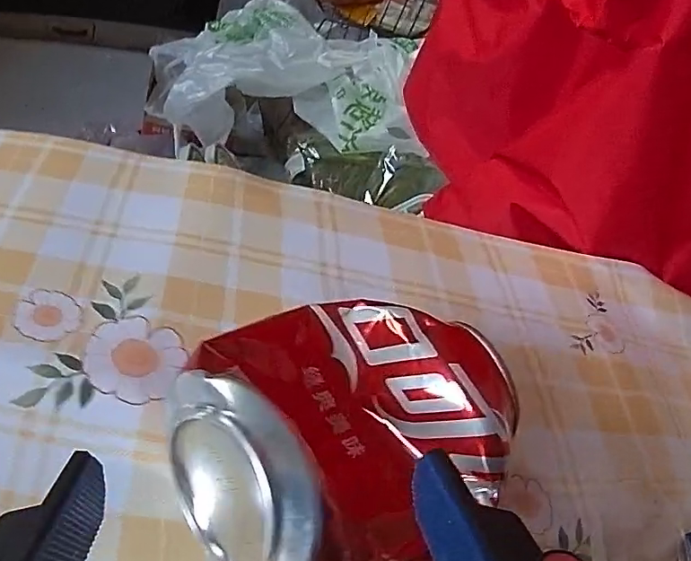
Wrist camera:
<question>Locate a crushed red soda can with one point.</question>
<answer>(x=350, y=443)</answer>
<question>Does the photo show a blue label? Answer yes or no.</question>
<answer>no</answer>
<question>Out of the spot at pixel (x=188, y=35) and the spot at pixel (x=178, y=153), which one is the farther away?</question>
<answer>spot at pixel (x=188, y=35)</answer>
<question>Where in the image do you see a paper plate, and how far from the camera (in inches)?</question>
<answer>not visible</answer>
